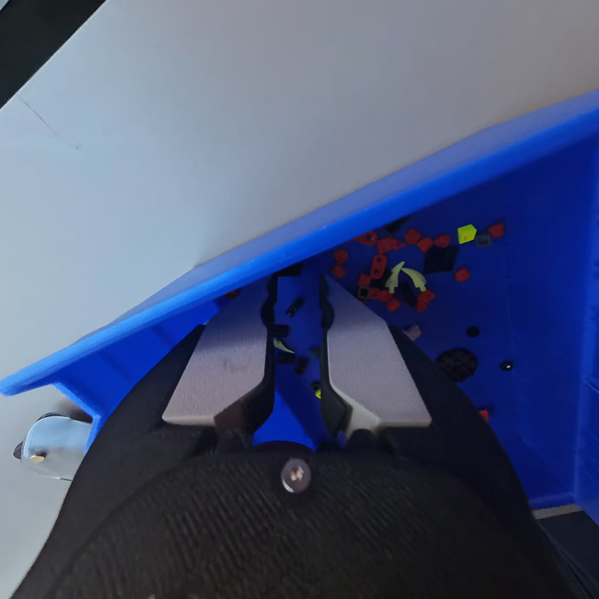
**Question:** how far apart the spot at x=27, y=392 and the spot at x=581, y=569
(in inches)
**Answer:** approximately 29.4 in

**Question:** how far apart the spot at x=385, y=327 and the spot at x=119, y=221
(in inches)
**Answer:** approximately 6.5 in

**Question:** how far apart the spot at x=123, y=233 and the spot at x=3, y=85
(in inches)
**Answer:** approximately 3.2 in

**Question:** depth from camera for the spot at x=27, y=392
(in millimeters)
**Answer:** approximately 224 mm

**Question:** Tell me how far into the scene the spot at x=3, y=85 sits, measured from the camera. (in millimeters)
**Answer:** approximately 123 mm

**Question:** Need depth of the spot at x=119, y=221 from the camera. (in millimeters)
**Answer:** approximately 153 mm

